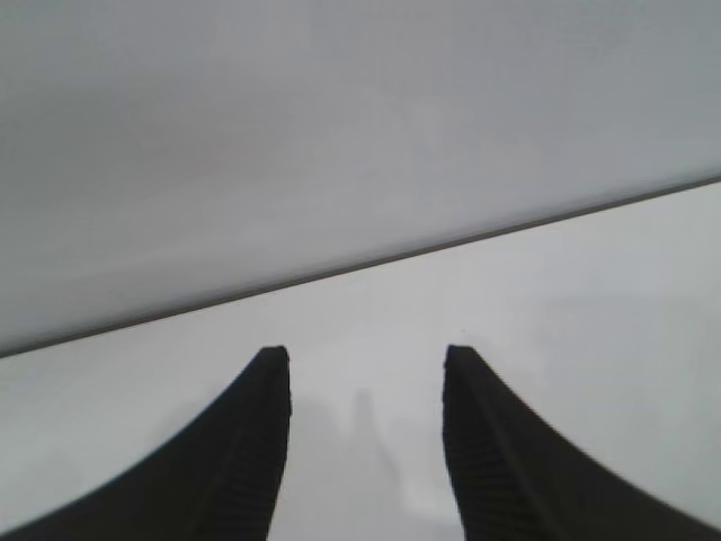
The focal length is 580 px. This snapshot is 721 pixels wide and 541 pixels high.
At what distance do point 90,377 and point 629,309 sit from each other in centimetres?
26.8

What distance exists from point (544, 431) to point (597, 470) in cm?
1.1

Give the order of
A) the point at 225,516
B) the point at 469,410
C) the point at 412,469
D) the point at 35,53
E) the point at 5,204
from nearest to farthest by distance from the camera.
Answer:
the point at 225,516 → the point at 469,410 → the point at 35,53 → the point at 5,204 → the point at 412,469

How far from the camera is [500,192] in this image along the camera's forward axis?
299 millimetres

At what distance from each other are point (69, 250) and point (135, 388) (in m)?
0.074

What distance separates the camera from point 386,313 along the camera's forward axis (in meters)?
0.295

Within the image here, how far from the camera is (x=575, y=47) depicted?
21.3 centimetres

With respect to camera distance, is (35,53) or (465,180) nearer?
(35,53)

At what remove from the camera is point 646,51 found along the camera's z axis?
0.743 ft

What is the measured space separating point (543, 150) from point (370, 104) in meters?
0.103

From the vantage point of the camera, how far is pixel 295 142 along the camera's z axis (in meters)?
0.220

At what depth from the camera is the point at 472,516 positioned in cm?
9.9

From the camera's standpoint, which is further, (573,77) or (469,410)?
(573,77)

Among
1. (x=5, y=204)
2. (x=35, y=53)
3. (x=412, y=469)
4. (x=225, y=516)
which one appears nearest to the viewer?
(x=225, y=516)

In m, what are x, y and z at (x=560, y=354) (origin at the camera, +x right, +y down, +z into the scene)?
(0.095, 0.049, 0.288)

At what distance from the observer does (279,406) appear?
0.353 feet

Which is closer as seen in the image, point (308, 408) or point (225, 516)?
point (225, 516)

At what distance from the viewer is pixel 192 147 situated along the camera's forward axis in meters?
0.207

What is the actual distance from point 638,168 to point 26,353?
32.5 centimetres

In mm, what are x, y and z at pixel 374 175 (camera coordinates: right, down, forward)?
(3, -35, 255)

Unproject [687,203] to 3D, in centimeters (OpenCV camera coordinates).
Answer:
(17.6, -2.9, 32.3)

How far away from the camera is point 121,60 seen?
0.545 feet
